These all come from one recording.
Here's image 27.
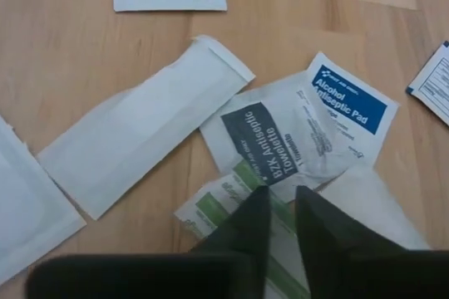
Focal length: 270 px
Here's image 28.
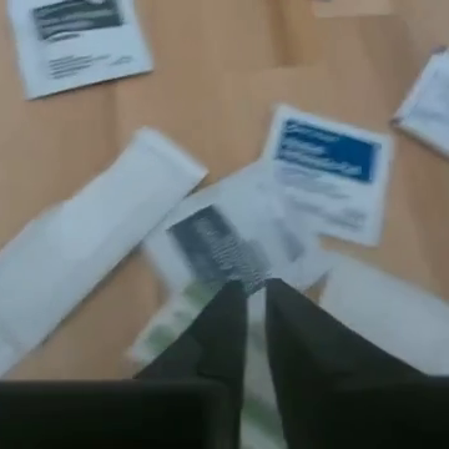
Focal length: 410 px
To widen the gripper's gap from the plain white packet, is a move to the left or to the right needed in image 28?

Right

